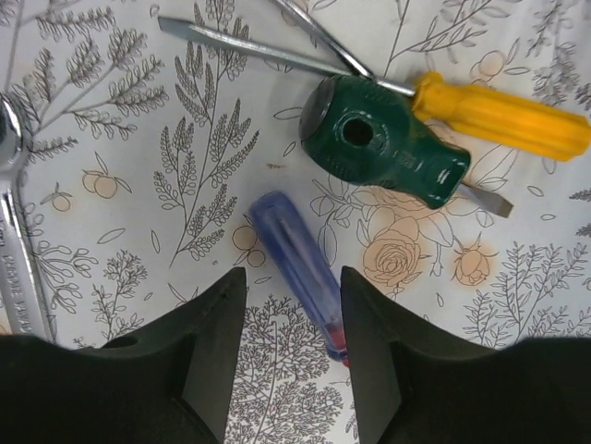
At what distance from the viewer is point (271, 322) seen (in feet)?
0.573

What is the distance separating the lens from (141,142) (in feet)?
0.460

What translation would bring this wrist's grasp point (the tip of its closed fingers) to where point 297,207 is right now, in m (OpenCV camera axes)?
(0.002, -0.027, 0.004)

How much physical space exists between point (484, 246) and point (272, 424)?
145mm

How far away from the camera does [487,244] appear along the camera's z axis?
165 mm

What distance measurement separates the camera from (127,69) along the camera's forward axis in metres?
0.130

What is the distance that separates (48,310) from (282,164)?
12.7 cm

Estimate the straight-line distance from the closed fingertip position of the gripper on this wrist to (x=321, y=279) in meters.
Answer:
0.016

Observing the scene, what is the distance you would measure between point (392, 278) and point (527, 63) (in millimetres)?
102

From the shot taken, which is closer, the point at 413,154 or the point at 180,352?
the point at 180,352

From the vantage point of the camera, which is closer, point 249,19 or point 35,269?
point 249,19

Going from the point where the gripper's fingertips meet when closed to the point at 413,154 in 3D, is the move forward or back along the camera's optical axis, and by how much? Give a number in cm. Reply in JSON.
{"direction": "back", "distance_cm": 3.1}

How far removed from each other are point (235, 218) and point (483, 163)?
106mm

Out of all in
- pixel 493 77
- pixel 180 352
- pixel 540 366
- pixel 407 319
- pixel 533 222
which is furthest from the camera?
pixel 533 222

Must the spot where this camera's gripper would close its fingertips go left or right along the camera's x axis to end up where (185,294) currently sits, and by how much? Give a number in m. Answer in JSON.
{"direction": "left", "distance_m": 0.049}

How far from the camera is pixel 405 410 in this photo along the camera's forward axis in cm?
6.0

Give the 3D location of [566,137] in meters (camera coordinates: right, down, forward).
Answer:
(0.099, -0.032, 0.131)

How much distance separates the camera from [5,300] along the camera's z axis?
0.533 feet

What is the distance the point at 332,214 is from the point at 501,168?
0.074 metres

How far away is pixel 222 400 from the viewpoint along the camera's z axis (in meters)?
0.097

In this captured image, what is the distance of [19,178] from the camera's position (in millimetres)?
143

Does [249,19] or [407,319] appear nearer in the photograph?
[407,319]

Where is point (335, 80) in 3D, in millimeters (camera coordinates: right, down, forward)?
(12, -45, 113)

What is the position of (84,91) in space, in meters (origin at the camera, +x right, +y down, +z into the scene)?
(-0.078, -0.050, 0.132)

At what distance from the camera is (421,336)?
0.076m

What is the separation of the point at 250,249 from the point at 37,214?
89 mm

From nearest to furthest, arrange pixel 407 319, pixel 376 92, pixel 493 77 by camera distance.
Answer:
pixel 407 319 → pixel 376 92 → pixel 493 77
